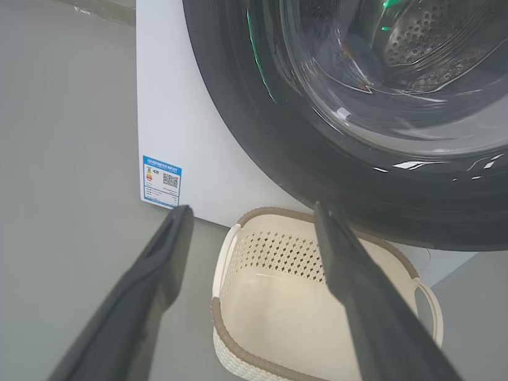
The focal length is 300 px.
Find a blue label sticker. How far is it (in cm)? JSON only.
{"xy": [161, 175], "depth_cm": 48.5}
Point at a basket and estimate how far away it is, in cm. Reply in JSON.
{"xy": [283, 343], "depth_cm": 43.9}
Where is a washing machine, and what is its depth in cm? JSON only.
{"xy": [294, 110], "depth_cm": 35.2}
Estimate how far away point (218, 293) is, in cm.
33.4
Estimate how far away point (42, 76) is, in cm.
73.7
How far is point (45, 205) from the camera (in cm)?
49.8
